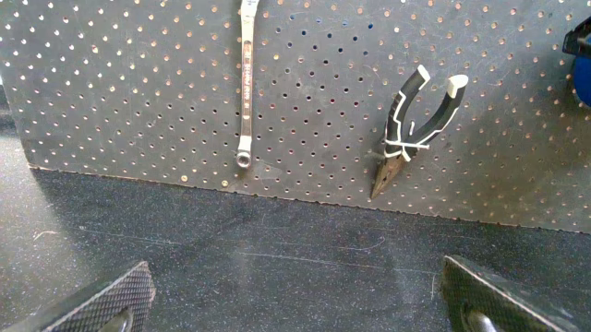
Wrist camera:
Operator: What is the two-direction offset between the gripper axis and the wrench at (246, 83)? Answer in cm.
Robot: left by 6.0cm, then up by 1.3cm
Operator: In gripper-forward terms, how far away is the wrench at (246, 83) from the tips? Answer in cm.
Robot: 24.2cm
